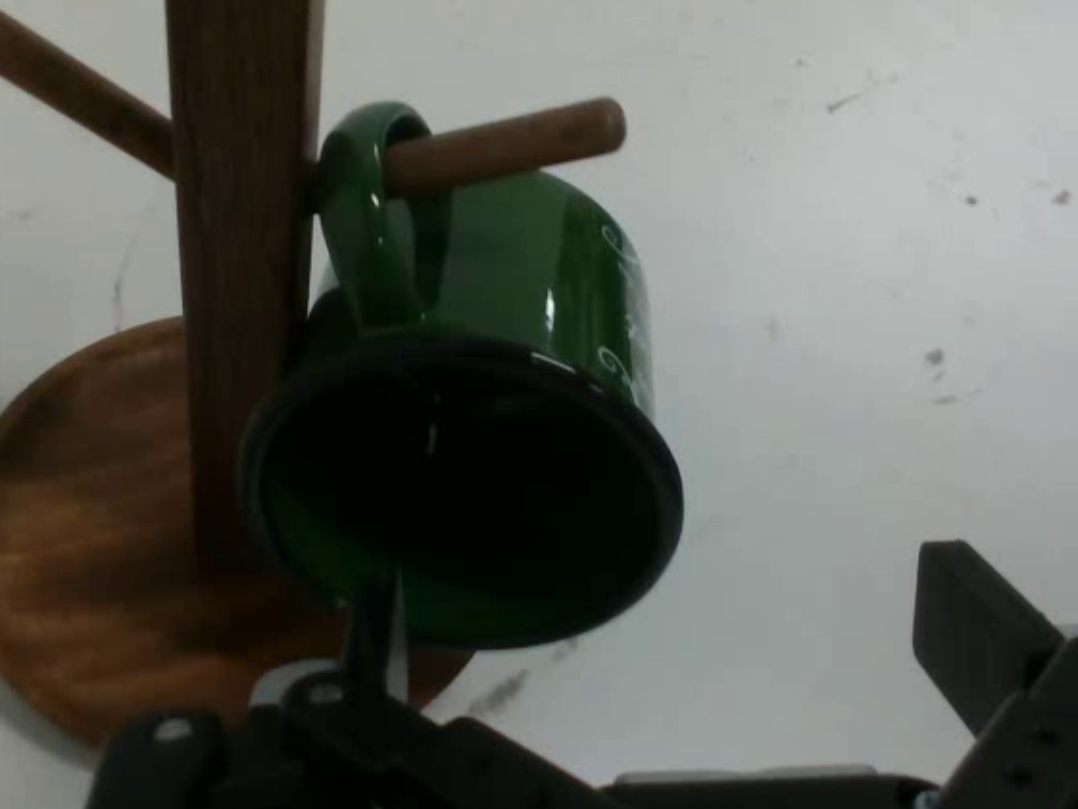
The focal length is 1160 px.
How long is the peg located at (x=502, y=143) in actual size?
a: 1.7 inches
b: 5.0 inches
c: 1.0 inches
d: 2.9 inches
a
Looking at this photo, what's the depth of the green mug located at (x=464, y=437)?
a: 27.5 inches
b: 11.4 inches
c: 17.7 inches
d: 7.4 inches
b
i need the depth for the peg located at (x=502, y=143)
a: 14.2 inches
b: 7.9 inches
b
